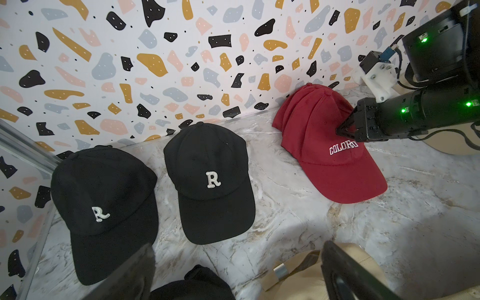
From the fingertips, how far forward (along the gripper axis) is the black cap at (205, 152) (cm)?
23.8 centimetres.
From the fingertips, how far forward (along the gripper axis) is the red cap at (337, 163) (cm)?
26.3 centimetres.
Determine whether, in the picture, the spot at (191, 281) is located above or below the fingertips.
Below.
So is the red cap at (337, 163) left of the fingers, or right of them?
Right.
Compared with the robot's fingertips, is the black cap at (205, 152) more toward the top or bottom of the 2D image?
Top.
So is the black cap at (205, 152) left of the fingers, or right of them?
Left.
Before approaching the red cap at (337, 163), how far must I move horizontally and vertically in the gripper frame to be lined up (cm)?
22.4 centimetres right, 9.3 centimetres down.
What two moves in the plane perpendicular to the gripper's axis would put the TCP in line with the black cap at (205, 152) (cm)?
6.2 centimetres left, 5.7 centimetres down.
